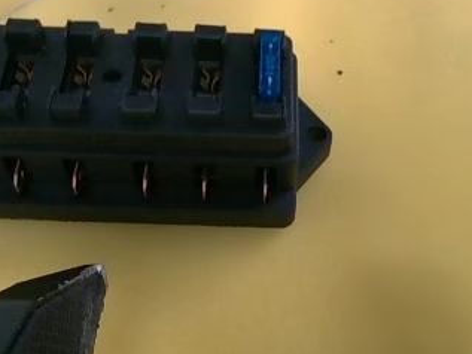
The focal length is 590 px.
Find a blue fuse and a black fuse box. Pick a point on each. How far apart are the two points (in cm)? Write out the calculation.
Blue fuse: at (270, 39), depth ≈ 13.9 cm
Black fuse box: at (75, 121), depth ≈ 13.4 cm
Gap across the image ≈ 4.9 cm
Depth gap = 13.9 − 13.4 = 0.5 cm
Total distance = √(gap across the image² + depth gap²) = √(4.9² + 0.5²) = 4.9 cm
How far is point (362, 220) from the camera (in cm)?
15.2
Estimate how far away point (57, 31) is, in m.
0.147
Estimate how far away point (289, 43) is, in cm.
14.3
